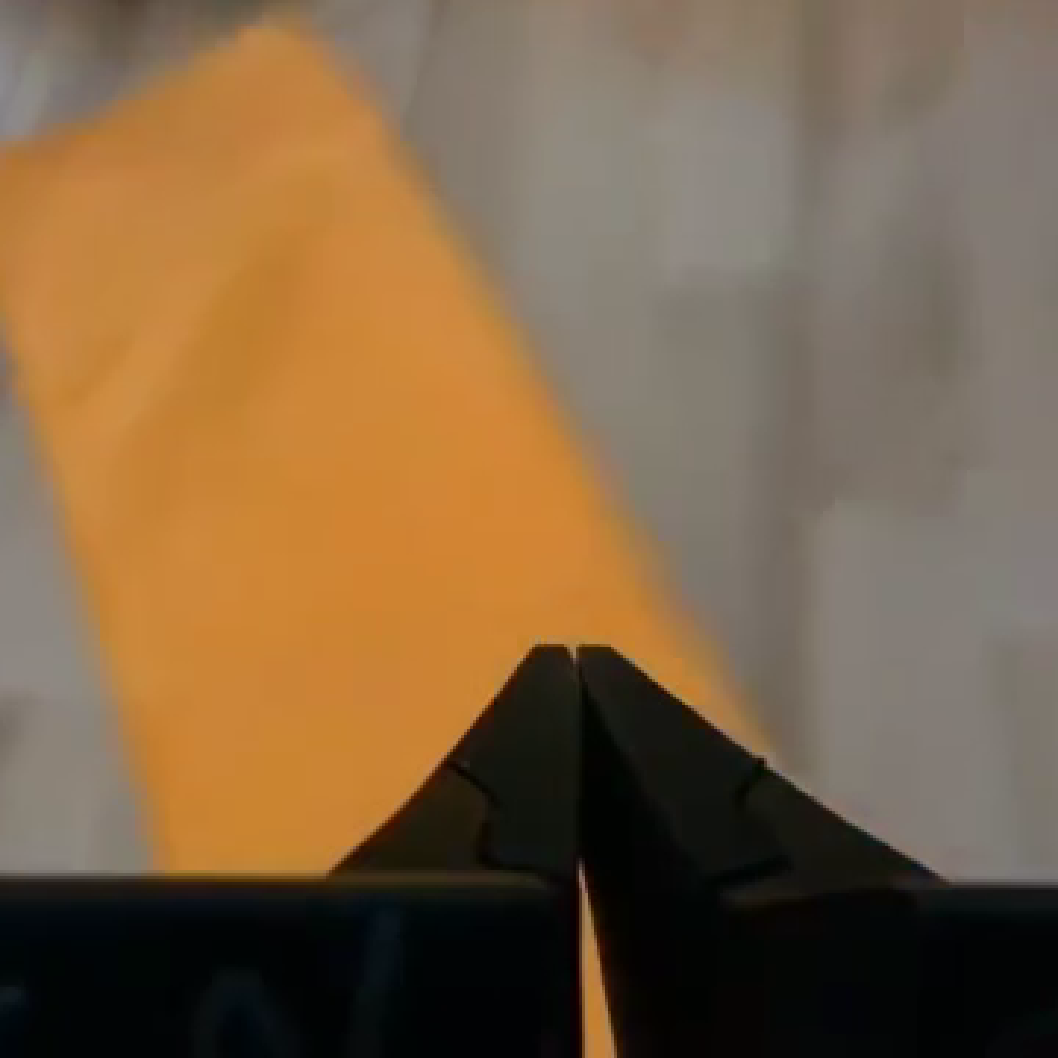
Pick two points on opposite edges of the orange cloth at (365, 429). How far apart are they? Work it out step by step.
Real size ≈ 14.6 cm
Edge pixels: (65, 524), (534, 376)
Apparent size = √((534 - 65)² + (524 - 376)²) = 492 px
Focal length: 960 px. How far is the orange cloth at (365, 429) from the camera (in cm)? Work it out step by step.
Distance from the camera = focal length × real size / apparent size = 960 × 14.6 / 492 = 28.5 cm
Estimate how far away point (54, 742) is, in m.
0.254
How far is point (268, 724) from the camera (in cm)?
25.1
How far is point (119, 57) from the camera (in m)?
0.365
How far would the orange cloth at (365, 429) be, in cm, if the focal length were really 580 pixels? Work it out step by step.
Distance from the camera = focal length × real size / apparent size = 580 × 14.6 / 492 = 17.2 cm
